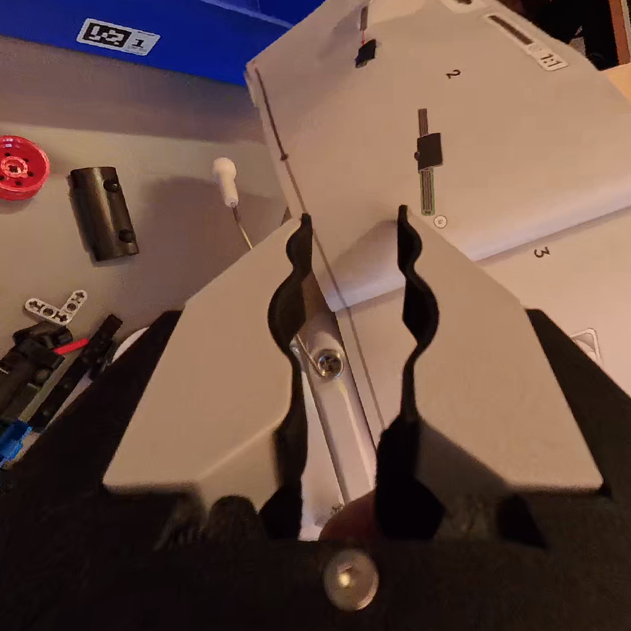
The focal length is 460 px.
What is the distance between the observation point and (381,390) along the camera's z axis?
0.558ft

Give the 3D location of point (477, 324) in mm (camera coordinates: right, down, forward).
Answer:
(32, 1, 88)

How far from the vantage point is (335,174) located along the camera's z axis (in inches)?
6.50

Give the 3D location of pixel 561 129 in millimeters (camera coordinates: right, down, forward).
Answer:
(86, -65, 145)

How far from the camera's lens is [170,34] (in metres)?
0.266

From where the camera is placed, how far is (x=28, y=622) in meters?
0.056

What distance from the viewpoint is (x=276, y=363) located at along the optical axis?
0.273ft

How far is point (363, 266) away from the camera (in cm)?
15.5

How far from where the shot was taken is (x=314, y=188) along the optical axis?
0.166 metres

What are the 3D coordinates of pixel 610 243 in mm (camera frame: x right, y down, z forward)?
(108, -27, 156)

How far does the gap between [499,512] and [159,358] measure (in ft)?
0.197

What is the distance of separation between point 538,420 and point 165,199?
0.299 meters

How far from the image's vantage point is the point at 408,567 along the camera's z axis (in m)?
0.053

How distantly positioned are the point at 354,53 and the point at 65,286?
211 mm

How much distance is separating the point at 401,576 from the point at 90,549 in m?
0.037

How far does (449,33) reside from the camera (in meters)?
0.174
